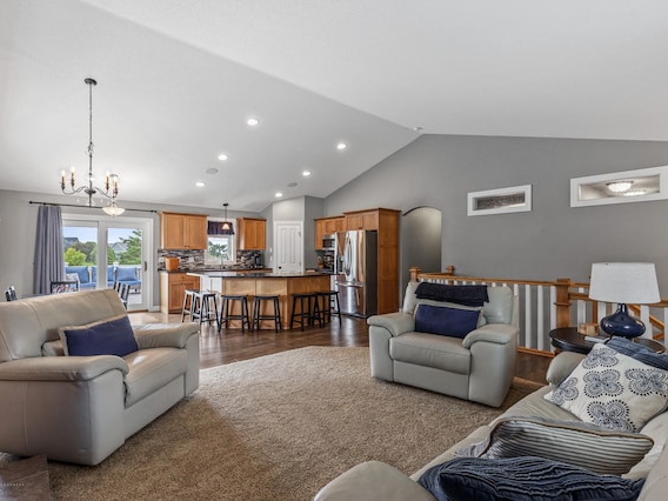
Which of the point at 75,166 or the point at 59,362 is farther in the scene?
the point at 75,166

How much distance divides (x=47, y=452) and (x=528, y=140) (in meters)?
6.22

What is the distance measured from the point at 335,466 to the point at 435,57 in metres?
3.01

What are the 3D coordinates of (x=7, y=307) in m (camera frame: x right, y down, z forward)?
(-2.00, 0.35, 2.28)

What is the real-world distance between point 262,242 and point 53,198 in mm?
4408

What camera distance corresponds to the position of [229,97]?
477 centimetres

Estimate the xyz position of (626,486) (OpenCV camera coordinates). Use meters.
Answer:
(0.55, 0.44, 0.71)

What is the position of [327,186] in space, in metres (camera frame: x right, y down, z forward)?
(-0.15, -1.45, 8.46)

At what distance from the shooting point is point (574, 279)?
16.7 ft

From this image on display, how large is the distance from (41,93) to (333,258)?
19.8 feet

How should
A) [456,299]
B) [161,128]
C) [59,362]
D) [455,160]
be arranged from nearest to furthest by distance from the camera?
[59,362]
[456,299]
[161,128]
[455,160]

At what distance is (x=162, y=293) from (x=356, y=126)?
5.35 metres

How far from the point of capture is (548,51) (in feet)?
8.55

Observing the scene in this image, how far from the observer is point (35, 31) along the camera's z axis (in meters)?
3.31

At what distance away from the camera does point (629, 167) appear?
4.55 m

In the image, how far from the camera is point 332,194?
887cm

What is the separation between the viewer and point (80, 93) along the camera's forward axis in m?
4.27

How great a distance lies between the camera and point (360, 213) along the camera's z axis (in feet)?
24.6

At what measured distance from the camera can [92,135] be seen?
517 cm

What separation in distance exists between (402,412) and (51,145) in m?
5.81

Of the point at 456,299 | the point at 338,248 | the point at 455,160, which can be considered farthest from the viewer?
the point at 338,248

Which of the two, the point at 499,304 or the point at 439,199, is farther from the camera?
the point at 439,199

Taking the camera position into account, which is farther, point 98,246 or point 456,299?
point 98,246
